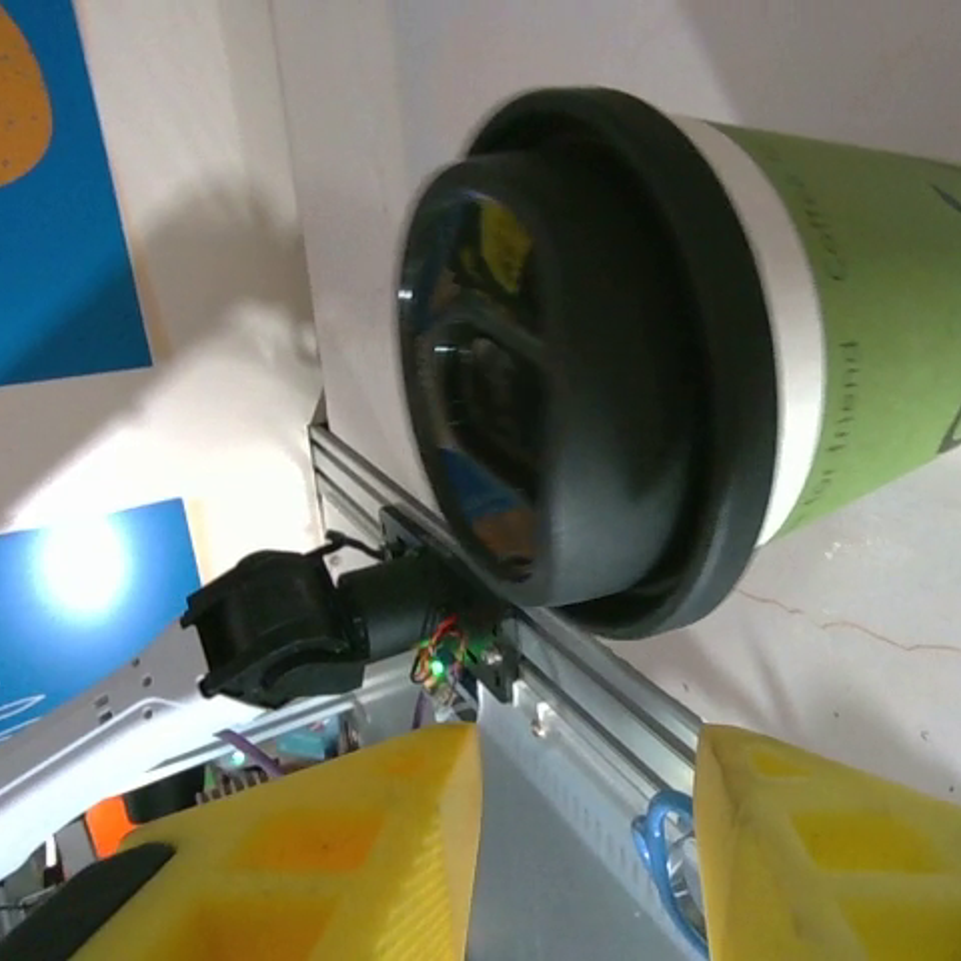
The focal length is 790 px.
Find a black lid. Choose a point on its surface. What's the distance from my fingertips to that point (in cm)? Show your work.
Where the fingertips would meet: at (587, 761), depth ≈ 9.4 cm
Black lid: at (587, 335), depth ≈ 10.0 cm
Forward = object depth − fingertip depth = 10.0 − 9.4 = 0.6 cm
Right of the fingertips ≈ 0.0 cm
Down from the fingertips ≈ -5.2 cm
Total distance = √(forward² + right² + down²) = √(0.6² + 0.0² + (-5.2)²) = 5.2 cm
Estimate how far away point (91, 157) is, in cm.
61.7
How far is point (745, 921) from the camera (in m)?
0.068
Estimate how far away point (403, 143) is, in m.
0.446
